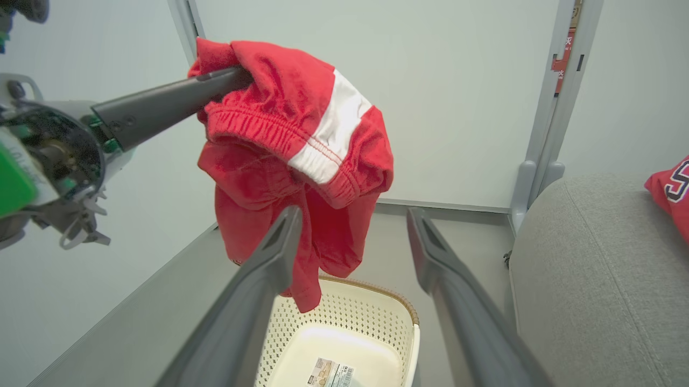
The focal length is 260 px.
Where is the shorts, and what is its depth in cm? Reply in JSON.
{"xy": [269, 113], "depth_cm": 14.3}
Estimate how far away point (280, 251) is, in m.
0.09
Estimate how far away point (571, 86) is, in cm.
59.3
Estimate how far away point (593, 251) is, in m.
0.31
